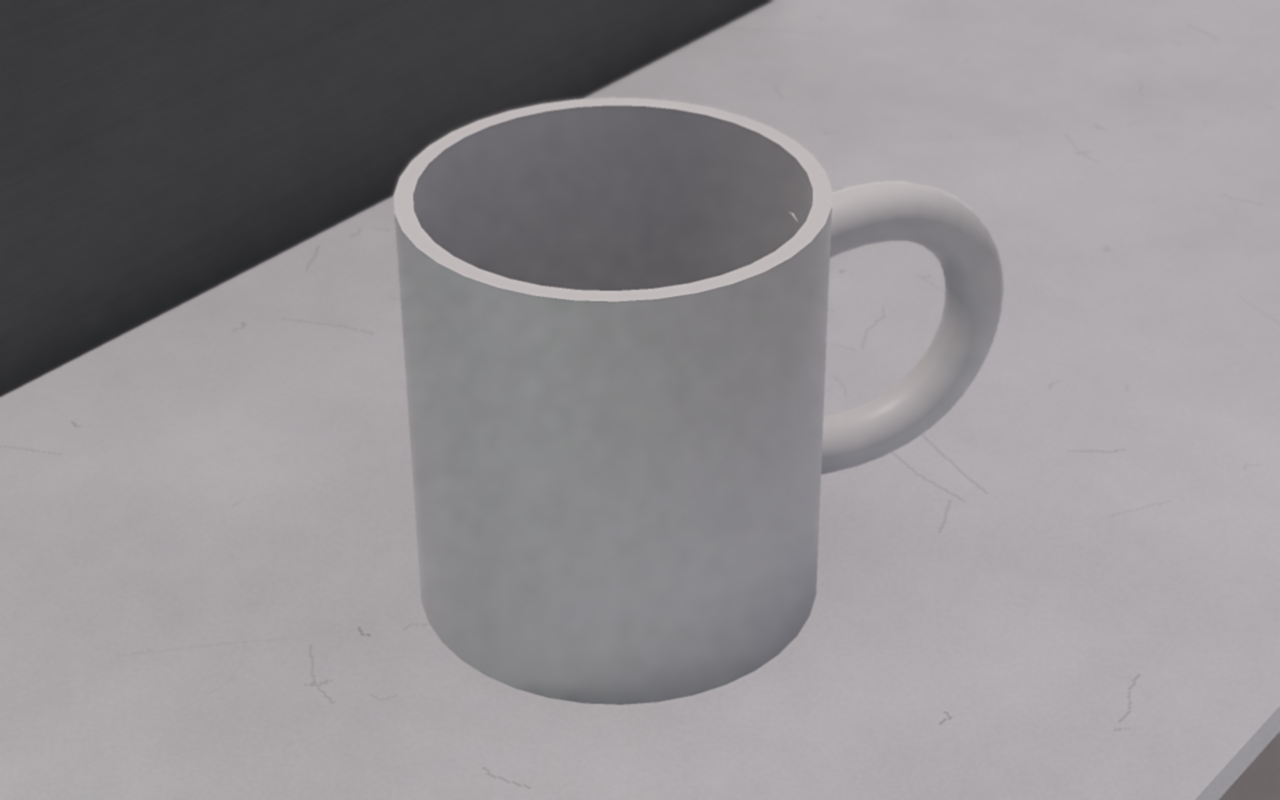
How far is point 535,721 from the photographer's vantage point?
386 mm

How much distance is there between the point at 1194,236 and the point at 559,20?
0.509 ft

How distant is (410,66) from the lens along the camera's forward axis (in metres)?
0.529

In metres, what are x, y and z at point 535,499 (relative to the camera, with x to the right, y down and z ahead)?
(-0.016, 0.015, 0.370)

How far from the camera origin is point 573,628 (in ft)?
1.253

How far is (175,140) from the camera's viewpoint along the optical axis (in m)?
0.482

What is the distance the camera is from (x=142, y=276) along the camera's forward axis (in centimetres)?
48.8

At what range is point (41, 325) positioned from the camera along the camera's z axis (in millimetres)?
471

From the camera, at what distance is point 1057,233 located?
0.523 m

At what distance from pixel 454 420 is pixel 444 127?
0.608ft

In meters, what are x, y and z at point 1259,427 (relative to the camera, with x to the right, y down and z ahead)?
(0.118, 0.005, 0.457)

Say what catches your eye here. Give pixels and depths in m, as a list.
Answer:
- mug (645,411): 0.360 m

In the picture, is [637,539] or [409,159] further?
[409,159]

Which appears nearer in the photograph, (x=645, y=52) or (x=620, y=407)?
(x=620, y=407)

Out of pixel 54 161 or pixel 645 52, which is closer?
pixel 54 161

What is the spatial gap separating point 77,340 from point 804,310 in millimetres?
177

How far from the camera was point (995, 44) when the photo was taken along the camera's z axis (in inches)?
23.91

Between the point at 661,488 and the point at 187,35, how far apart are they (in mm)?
166
